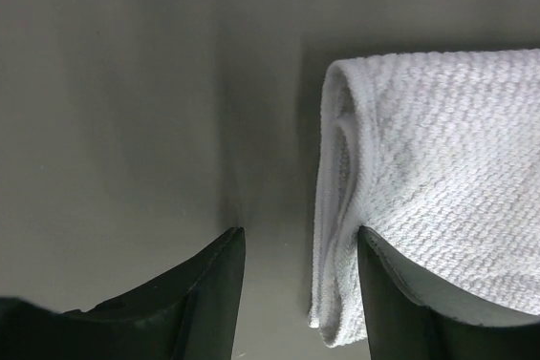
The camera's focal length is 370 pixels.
Prompt: Is the towel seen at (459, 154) beyond where the jaws end up after a 2 inches advance along their pointing direction? Reply YES or NO.
Response: NO

Prompt: How far should you strafe to line up with the towel?
Response: right: 2.4 inches

